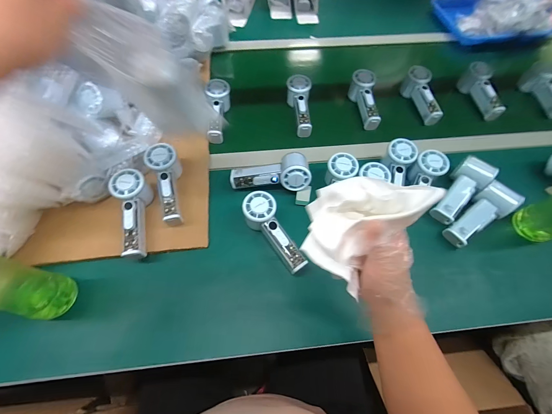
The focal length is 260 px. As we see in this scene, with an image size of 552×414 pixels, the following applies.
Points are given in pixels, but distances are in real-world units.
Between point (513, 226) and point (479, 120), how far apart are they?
0.301 m

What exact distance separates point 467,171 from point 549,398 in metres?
0.581

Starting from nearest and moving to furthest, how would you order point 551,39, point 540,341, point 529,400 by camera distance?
point 540,341 < point 529,400 < point 551,39

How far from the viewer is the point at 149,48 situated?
24.07 inches

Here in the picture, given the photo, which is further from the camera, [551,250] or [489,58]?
[489,58]

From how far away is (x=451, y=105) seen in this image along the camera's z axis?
71.7 centimetres

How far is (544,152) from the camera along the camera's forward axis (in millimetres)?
545

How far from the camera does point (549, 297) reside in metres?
0.478

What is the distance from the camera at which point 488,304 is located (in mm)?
470

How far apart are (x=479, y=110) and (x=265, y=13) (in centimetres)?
70.3

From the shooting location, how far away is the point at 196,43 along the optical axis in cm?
65.8

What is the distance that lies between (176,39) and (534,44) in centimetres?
106.3

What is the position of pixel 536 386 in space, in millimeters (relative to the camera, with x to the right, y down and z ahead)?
(645, 445, 634)

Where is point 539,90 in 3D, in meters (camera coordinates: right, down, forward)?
(0.649, -0.288, 0.632)

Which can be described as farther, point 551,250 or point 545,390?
point 545,390

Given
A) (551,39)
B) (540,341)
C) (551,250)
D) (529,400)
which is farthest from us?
(551,39)

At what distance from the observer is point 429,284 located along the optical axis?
497mm

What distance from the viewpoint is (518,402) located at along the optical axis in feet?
2.049

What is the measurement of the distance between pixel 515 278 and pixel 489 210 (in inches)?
5.80

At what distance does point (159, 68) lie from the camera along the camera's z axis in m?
0.643

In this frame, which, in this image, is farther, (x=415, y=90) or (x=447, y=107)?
(x=447, y=107)

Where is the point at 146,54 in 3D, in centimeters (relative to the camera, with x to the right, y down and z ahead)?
(-31.0, -36.5, 61.3)

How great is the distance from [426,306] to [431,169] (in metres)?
0.269
